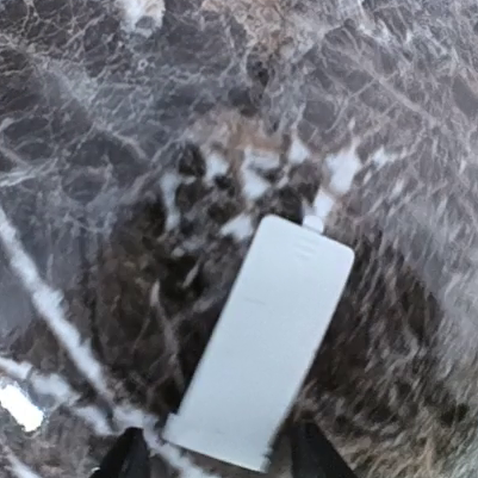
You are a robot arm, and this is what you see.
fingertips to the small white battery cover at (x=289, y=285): 1.7 inches
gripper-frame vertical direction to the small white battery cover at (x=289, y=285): up
